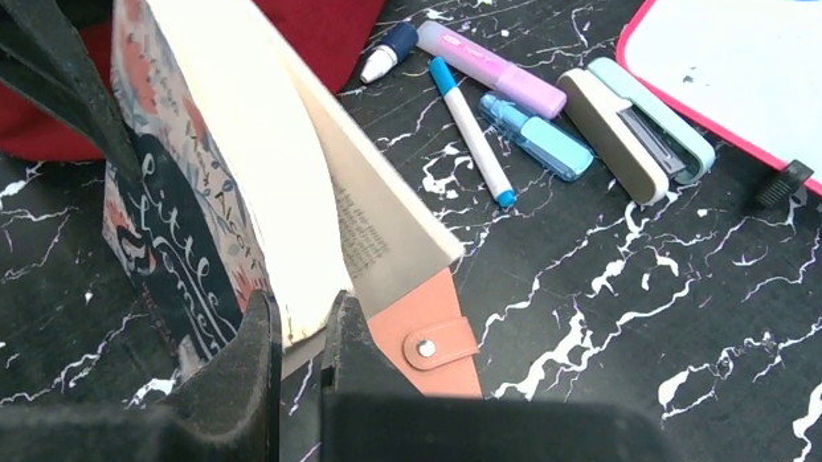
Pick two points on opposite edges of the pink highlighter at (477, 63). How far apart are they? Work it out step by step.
Physical span ~ 11.6 cm
Edges: (418, 31), (561, 109)
Span in pixels = sqrt((561 - 418)**2 + (109 - 31)**2) = 163 px
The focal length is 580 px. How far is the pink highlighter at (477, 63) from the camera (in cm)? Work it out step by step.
Depth = focal length * physical span / span in pixels = 580 * 11.6 / 163 = 41.3 cm
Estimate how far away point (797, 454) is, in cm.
30.8
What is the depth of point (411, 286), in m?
0.173
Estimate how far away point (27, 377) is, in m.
0.322
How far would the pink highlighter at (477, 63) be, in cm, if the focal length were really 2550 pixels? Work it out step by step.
Depth = focal length * physical span / span in pixels = 2550 * 11.6 / 163 = 181.5 cm
